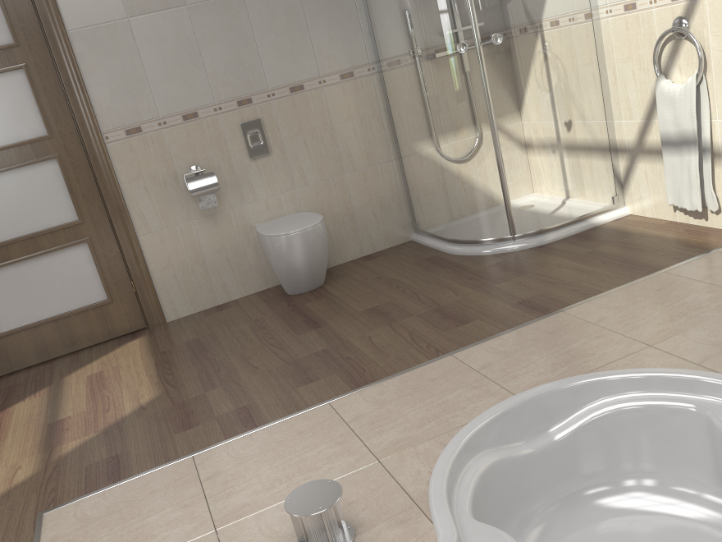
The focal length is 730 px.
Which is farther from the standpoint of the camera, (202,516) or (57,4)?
(57,4)

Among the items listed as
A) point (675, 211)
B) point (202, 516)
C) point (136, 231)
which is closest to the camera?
point (202, 516)

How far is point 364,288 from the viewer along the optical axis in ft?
12.4

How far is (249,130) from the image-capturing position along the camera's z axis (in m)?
4.00

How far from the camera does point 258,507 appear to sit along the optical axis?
2.05 meters

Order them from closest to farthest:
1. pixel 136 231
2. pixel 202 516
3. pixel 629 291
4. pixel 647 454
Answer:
1. pixel 202 516
2. pixel 647 454
3. pixel 629 291
4. pixel 136 231

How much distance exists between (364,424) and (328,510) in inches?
24.2

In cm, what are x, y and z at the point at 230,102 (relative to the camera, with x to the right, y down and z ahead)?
(-70, -91, 395)

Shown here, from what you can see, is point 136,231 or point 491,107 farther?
point 136,231

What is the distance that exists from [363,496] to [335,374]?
0.86 metres

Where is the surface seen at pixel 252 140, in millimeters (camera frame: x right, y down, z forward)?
(-597, -713, 4015)

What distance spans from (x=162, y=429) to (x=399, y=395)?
915mm

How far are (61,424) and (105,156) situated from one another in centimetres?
145

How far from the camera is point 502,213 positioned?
375 cm

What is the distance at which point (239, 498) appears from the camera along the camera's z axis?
213 centimetres

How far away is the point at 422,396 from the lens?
96.9 inches

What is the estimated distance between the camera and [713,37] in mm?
3039

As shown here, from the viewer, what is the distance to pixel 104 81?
372cm

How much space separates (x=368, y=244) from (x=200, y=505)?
2450 mm

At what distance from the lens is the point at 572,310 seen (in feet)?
9.33

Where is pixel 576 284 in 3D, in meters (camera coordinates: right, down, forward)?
(0.92, 0.06, 3.10)

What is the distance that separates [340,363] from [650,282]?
1.29 metres

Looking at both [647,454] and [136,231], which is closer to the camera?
[647,454]
